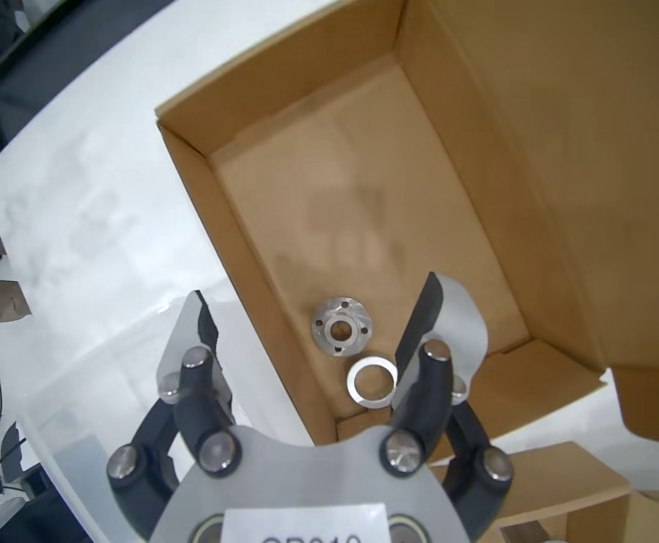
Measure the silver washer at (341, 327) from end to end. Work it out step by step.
Physical size ≈ 5.5 cm
Edges: (312, 334), (371, 320)
Apparent size = √((371 - 312)² + (334 - 320)²) = 61 px
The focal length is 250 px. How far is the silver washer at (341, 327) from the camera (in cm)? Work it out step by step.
Distance from the camera = focal length × physical size / apparent size = 250 × 5.5 / 61 = 22.5 cm
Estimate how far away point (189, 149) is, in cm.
20.1
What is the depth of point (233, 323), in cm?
23.9
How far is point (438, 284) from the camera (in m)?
0.096
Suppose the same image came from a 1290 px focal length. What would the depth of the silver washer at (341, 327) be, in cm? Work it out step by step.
Distance from the camera = focal length × physical size / apparent size = 1290 × 5.5 / 61 = 116.3 cm
